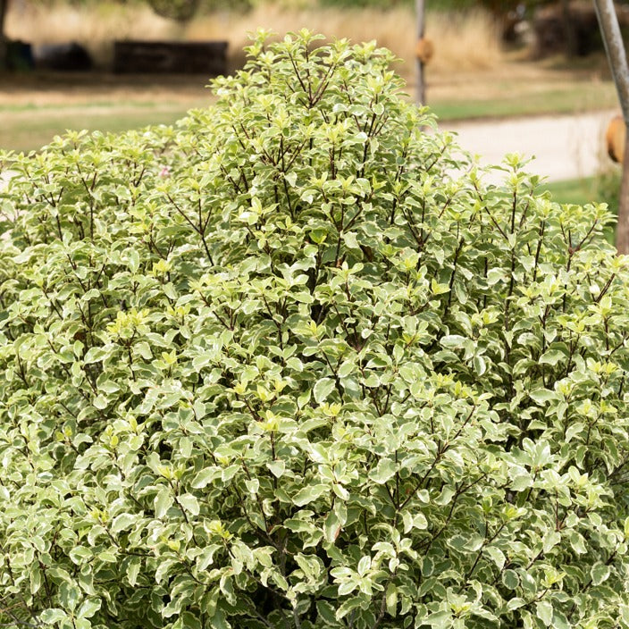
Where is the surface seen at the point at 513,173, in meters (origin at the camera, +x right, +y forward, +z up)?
(0.67, 3.48, 0.47)

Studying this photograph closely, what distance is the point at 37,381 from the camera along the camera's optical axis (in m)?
3.60

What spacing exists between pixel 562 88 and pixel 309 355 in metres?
24.0

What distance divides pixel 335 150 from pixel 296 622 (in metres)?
1.50

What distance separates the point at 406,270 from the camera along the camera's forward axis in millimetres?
3246

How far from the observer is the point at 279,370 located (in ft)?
9.61

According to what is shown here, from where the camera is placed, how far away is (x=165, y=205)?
3.57 meters

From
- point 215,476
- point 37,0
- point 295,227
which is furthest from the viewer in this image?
point 37,0

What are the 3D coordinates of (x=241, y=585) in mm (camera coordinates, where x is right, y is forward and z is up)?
(-196, 2787, -731)

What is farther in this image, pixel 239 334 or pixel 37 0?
pixel 37 0

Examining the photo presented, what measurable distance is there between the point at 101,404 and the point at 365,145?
47.2 inches

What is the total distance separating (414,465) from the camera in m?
2.78

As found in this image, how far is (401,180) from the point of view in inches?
137

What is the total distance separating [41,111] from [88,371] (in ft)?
52.8

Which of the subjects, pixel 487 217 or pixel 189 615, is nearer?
pixel 189 615

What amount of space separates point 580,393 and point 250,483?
3.85 ft

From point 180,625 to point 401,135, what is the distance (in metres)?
1.79

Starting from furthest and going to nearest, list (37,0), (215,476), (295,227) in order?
(37,0) > (295,227) > (215,476)

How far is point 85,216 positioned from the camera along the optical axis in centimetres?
393

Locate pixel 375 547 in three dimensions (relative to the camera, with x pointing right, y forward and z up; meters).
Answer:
(0.16, 2.74, -0.62)

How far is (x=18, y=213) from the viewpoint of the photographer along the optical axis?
4340 mm

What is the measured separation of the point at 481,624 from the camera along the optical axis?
10.0ft

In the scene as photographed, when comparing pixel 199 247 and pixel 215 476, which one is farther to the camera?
pixel 199 247
